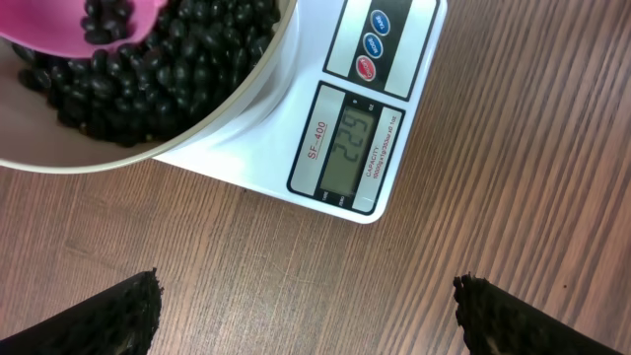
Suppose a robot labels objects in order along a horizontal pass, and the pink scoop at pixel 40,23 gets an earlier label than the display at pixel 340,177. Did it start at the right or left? left
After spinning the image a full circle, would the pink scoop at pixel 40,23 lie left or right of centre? left
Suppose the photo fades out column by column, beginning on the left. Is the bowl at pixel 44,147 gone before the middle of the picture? yes
